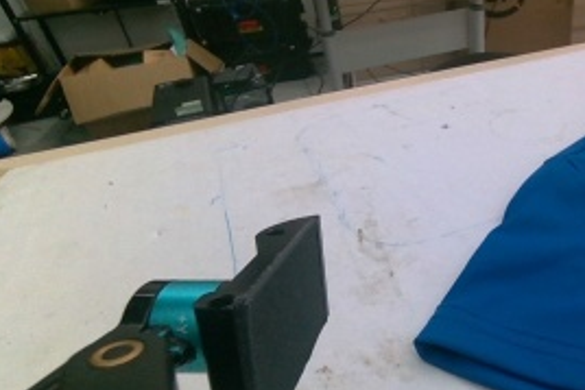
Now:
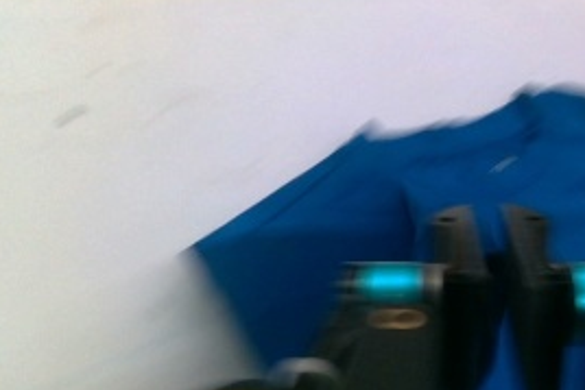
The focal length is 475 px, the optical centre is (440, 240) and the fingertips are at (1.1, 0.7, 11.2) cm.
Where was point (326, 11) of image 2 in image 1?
[578, 66]
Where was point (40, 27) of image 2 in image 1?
[416, 99]
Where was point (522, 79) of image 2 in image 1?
out of view
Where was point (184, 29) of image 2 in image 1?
[491, 87]
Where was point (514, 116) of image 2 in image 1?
out of view
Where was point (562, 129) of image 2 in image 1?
out of view
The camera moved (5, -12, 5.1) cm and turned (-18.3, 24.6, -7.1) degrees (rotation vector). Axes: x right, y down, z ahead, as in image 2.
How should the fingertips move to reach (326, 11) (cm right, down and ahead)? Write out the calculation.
In image 1: (578, 66)
Lens distortion: small
Without the rotation = (578, 66) rotated by (18.3, -24.6, 7.1) degrees = (408, -115)
Shift in y = -115 − 11 = -126 px
Pixels from centre = -115 − 240 = -355 px
Depth = (focal length × move down − pixels from centre × move ahead) ÷ shift = (475 × (-12) − (-355) × 5.1) ÷ (-126) = (-5700 − (-1810.5)) ÷ (-126) = -3889.5 ÷ (-126) = 30.9 cm
Right of the camera = (x − centre x) × depth ÷ focal length = (326 − 440) × 30.9 ÷ 475 = -7.4 cm
Down from the camera = (y − centre y) × depth ÷ focal length = (11 − 240) × 30.9 ÷ 475 = -14.9 cm
Offset = (right, down, depth) − fingertips = (-7.4, -14.9, 30.9) − (1.1, 0.7, 11.2) = (-8.5, -15.6, 19.7) cm
If I closed now, would that point be between the fingertips? no
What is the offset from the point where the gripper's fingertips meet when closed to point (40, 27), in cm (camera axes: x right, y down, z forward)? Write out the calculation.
In image 1: (416, 99)
Lens distortion: small
Without the rotation = (416, 99) rotated by (18.3, -24.6, 7.1) degrees = (202, -144)
Shift in y = -144 − 27 = -171 px
Pixels from centre = -144 − 240 = -384 px
Depth = (focal length × move down − pixels from centre × move ahead) ÷ shift = (475 × (-12) − (-384) × 5.1) ÷ (-171) = (-5700 − (-1958.4)) ÷ (-171) = -3741.6 ÷ (-171) = 21.9 cm
Right of the camera ≈ -18.7 cm
Down from the camera ≈ -10.0 cm
Offset = (right, down, depth) − fingertips = (-18.7, -10.0, 21.9) − (1.1, 0.7, 11.2) = (-19.8, -10.7, 10.7) cm
If I closed now, would that point be between the fingertips? no
